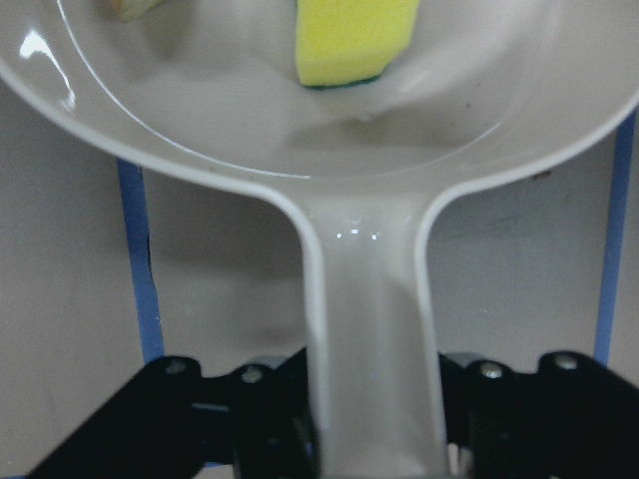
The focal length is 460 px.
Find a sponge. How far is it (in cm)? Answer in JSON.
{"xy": [354, 41], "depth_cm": 17.0}
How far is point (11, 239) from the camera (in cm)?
19.6
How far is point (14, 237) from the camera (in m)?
0.196
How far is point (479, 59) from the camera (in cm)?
18.8
